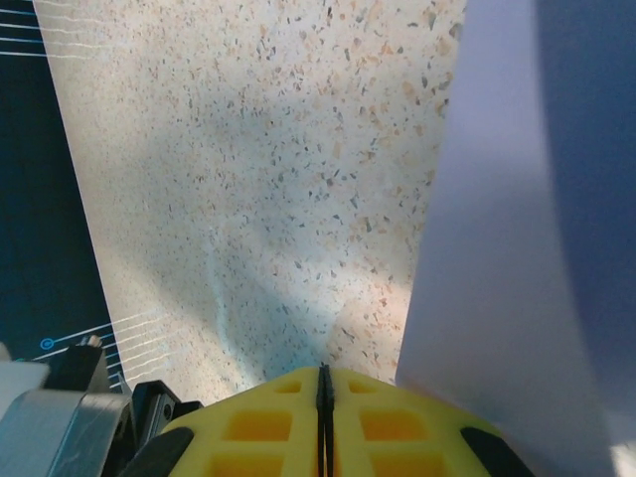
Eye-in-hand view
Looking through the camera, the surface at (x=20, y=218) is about 56.3 cm away.
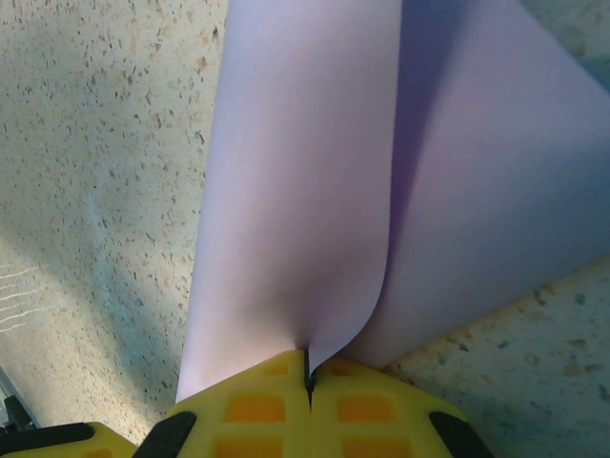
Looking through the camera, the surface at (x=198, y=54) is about 9.8 cm away.
